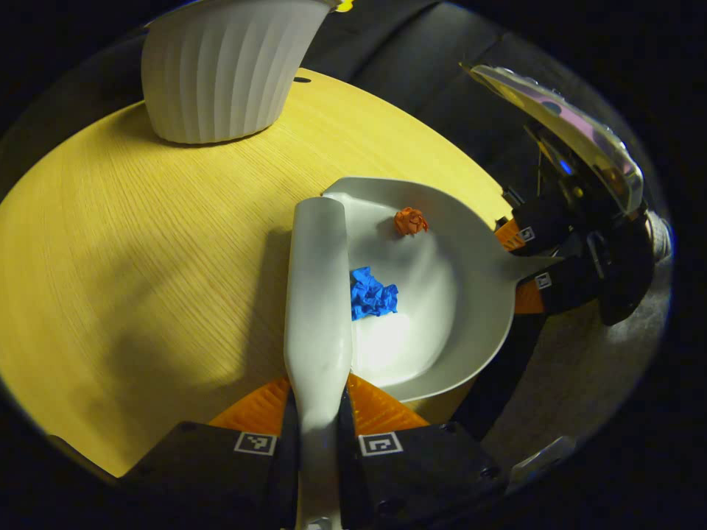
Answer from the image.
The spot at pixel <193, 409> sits 11.3cm from the camera.
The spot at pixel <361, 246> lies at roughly 20.3cm from the camera.
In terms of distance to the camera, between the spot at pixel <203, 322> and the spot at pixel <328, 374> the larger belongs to the spot at pixel <203, 322>.
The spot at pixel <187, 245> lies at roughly 15.6cm from the camera.
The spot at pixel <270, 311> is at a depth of 16.7cm.
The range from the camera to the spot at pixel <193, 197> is 17.2cm.
